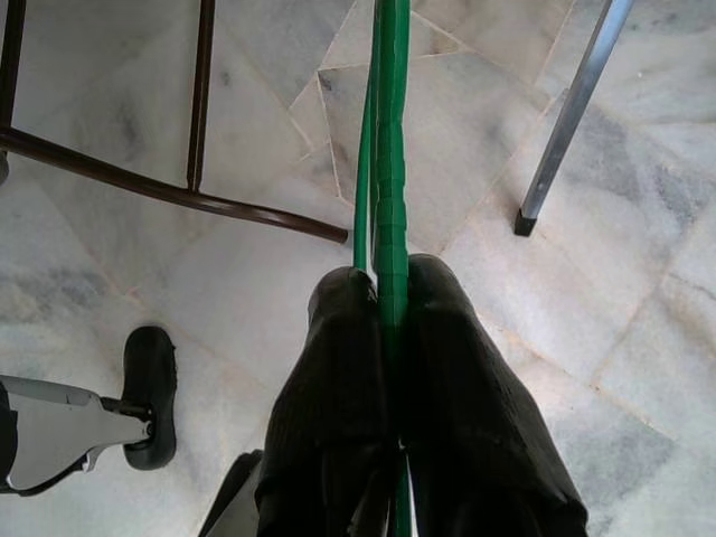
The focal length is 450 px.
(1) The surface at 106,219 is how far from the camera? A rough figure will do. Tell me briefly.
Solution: The surface at 106,219 is at a depth of 67 centimeters.
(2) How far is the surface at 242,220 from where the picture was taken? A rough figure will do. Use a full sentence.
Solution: Looking through the camera, the surface at 242,220 is about 66 centimeters away.
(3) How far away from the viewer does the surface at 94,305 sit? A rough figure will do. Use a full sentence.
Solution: From where the picture was taken, the surface at 94,305 is about 66 centimeters away.
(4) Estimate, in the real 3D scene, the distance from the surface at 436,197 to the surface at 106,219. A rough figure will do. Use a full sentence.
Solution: The segment joining the surface at 436,197 and the surface at 106,219 has a length of 48 centimeters.
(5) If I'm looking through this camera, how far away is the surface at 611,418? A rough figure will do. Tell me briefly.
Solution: The depth at the surface at 611,418 is 62 centimeters.
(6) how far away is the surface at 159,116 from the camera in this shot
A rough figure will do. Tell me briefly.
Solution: The depth of the surface at 159,116 is 68 centimeters.
